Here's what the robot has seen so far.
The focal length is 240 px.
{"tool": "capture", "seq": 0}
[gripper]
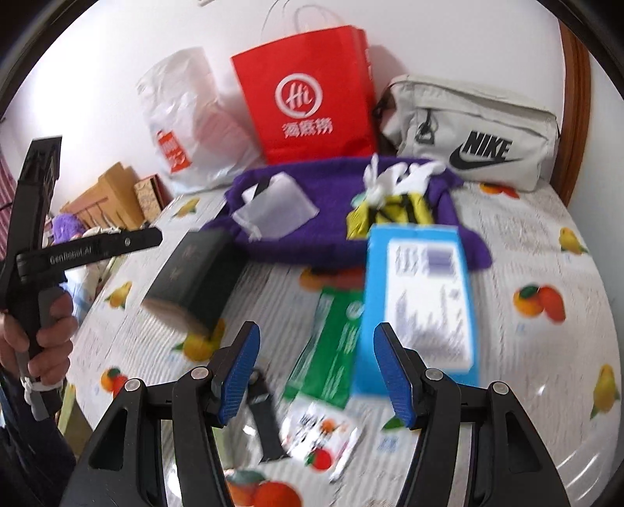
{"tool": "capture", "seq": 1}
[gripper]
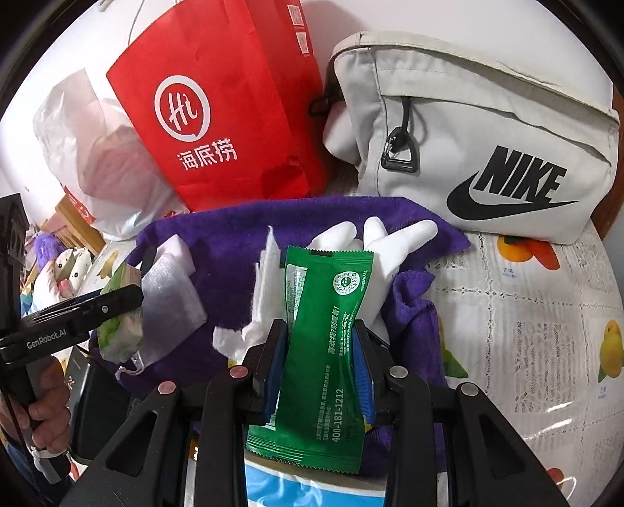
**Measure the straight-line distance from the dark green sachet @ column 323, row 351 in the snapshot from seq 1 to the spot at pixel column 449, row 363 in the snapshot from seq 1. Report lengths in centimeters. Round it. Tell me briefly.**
10cm

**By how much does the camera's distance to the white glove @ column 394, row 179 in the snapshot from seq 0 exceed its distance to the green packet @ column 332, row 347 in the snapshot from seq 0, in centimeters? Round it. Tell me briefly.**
by 9cm

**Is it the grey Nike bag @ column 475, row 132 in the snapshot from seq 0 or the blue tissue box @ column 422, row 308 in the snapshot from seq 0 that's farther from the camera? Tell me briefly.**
My answer is the grey Nike bag.

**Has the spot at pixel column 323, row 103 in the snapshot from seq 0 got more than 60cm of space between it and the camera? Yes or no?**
No.

